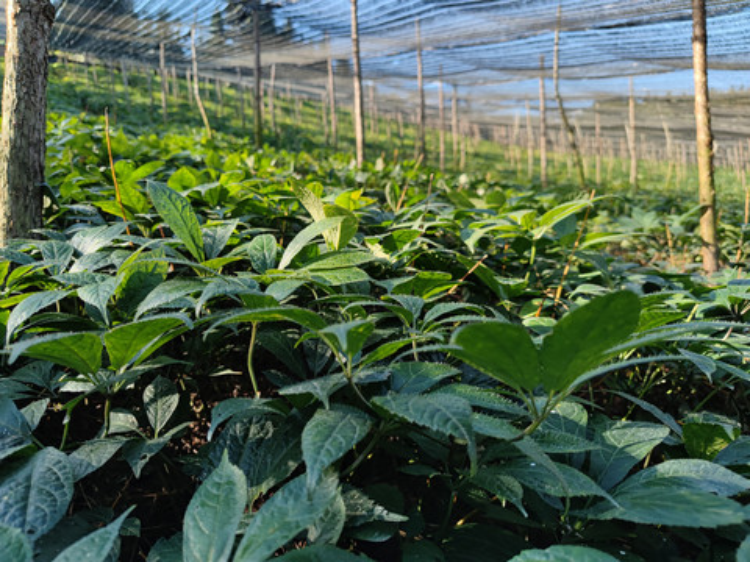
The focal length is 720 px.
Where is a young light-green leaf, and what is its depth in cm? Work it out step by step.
Position in the image: (586, 337)
Edge pixels: (541, 380), (635, 295)
Apparent span = sqrt((635 - 541)^2 + (380 - 295)^2) = 127 px
Physical span ≈ 9.5 cm
Depth = focal length * physical span / apparent span = 720 * 9.5 / 127 = 53.9 cm
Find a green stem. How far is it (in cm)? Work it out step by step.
Position in the image: (250, 359)
Edge pixels: (252, 323), (255, 397)
Apparent span = sqrt((255 - 252)^2 + (397 - 323)^2) = 74 px
Physical span ≈ 8.0 cm
Depth = focal length * physical span / apparent span = 720 * 8.0 / 74 = 77.8 cm
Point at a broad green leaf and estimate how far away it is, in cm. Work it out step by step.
Position in the image: (671, 508)
Edge pixels: (586, 511), (744, 512)
Apparent span = sqrt((744 - 586)^2 + (512 - 511)^2) = 158 px
Physical span ≈ 12.9 cm
Depth = focal length * physical span / apparent span = 720 * 12.9 / 158 = 58.8 cm
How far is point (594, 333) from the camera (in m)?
0.538
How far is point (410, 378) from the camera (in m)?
0.712
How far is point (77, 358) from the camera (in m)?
0.667
